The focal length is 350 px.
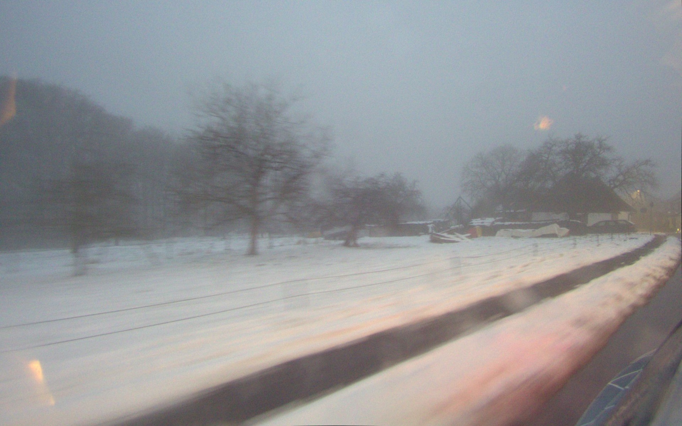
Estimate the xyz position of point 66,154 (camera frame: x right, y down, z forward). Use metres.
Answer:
(-8.70, -1.67, 11.36)

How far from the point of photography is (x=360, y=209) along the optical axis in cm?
2350

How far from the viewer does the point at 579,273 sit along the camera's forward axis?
7956mm

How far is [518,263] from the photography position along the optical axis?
8.26 metres

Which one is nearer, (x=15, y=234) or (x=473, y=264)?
(x=473, y=264)

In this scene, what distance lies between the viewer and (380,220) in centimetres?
2487

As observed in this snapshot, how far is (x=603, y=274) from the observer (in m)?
7.96

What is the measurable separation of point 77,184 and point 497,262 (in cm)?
1344

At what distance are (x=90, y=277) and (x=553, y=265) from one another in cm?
1348

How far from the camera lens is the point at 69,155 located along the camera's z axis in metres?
11.6

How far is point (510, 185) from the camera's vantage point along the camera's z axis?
34.5 m

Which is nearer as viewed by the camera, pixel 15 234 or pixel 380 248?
pixel 15 234

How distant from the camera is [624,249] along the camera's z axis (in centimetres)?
1298

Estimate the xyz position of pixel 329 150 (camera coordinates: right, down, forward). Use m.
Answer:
(-0.33, -2.78, 17.44)

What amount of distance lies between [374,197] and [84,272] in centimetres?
1670

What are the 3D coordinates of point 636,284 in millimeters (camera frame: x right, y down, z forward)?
(5696, 1378, 6707)

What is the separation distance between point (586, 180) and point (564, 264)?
27.5m

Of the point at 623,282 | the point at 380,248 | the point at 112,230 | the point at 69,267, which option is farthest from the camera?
the point at 380,248

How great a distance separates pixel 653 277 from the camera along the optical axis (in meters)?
7.65

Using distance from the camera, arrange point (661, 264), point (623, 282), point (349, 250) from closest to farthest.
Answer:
point (623, 282), point (661, 264), point (349, 250)

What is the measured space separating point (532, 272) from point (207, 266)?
10.7m

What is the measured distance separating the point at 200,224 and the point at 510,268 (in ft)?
41.5

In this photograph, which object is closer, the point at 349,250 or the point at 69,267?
the point at 69,267
